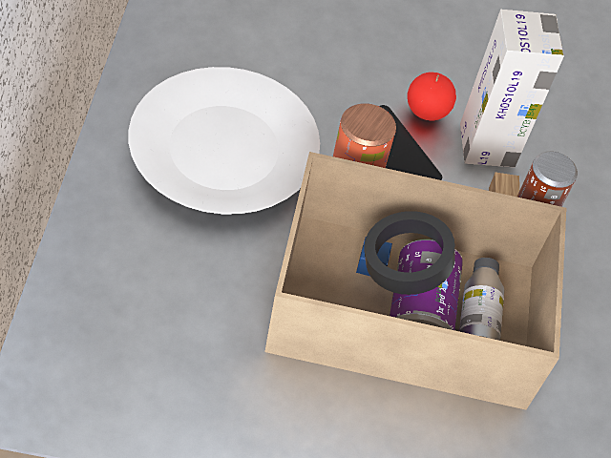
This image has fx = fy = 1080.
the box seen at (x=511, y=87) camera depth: 1.29 m
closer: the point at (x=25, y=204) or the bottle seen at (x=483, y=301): the bottle seen at (x=483, y=301)
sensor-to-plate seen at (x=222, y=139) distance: 1.38 m
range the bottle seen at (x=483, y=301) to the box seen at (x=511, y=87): 0.26 m
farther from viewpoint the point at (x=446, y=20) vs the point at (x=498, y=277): the point at (x=446, y=20)
